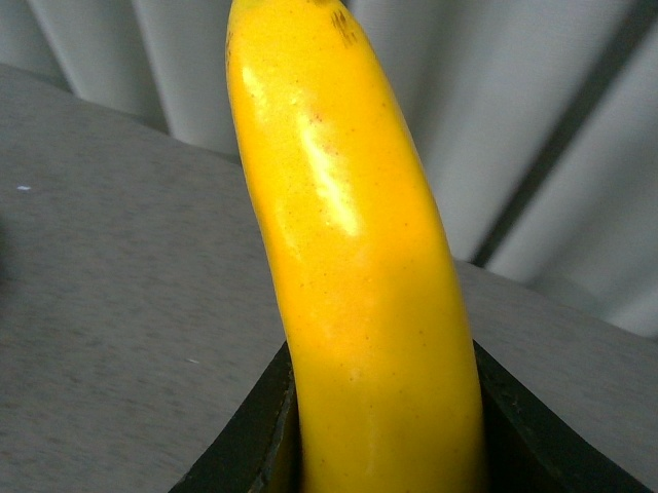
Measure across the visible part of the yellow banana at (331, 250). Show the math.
Physical size: about 3.3 cm
Edges: (269, 262), (443, 230)
Size in the image = sqrt((443 - 269)^2 + (262 - 230)^2) = 177 px
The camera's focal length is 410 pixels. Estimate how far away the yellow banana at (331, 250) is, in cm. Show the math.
Depth = focal length * physical size / size in the image = 410 * 3.3 / 177 = 7.6 cm
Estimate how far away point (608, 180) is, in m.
0.276
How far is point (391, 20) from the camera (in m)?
0.261
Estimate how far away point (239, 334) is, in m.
0.327
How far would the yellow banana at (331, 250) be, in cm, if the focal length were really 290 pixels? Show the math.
Depth = focal length * physical size / size in the image = 290 * 3.3 / 177 = 5.4 cm
